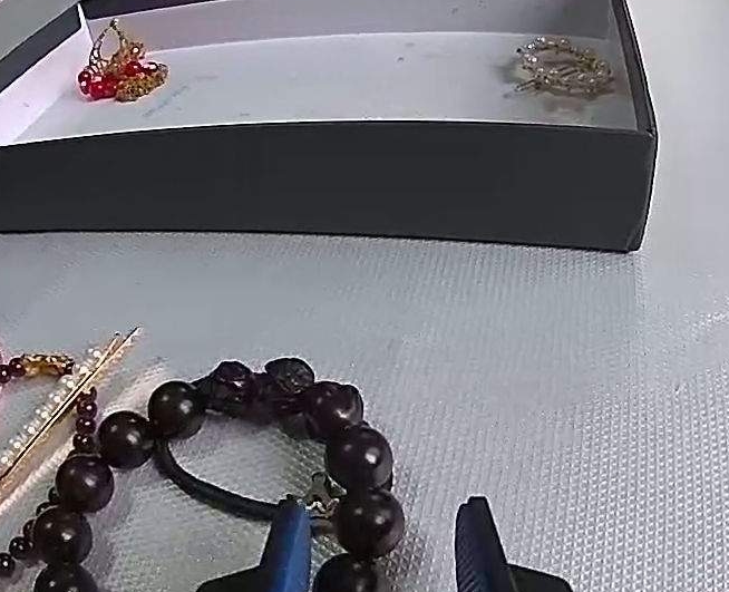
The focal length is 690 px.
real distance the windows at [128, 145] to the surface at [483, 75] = Windows not found
dark shallow box position in the image = [274, 195]
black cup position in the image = Not in view
